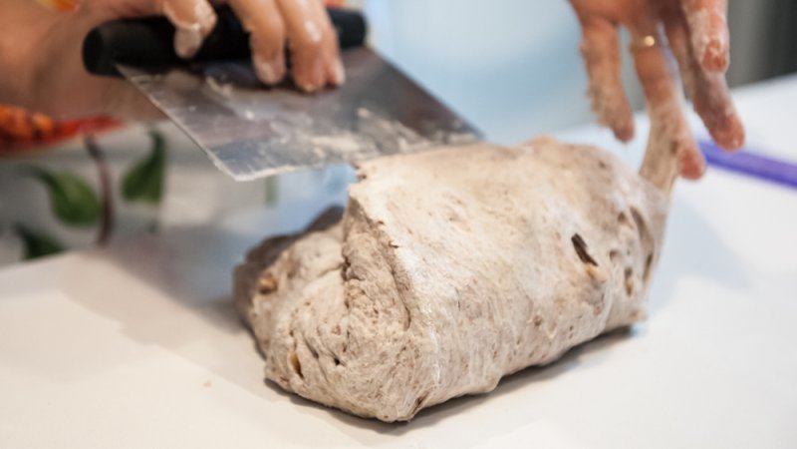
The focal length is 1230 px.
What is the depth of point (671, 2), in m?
0.601
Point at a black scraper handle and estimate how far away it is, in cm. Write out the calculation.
Position in the image: (160, 41)
Opposite edges: (83, 49), (364, 25)
Apparent size = √((364 − 83)² + (49 − 25)²) = 282 px
Real size ≈ 14.0 cm
Distance from the camera = focal length × real size / apparent size = 1230 × 14.0 / 282 = 61.1 cm
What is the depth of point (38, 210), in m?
0.803
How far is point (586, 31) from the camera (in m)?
0.619
